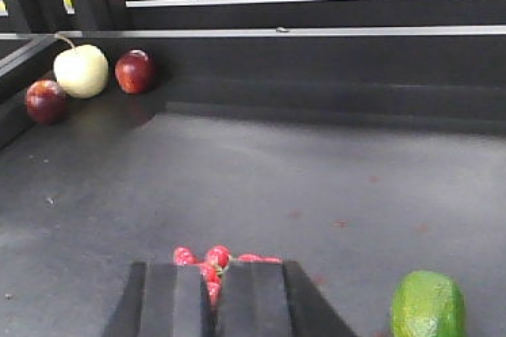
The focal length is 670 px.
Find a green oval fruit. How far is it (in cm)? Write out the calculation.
Location: (429, 316)
Opposite edges: (391, 322), (464, 322)
Size in the image = 464 − 391 = 73 px
Physical size ≈ 4.8 cm
Depth = focal length × physical size / size in the image = 670 × 4.8 / 73 = 44.1 cm
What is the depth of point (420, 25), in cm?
91.5
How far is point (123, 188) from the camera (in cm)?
78.2
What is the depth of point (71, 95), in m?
1.013
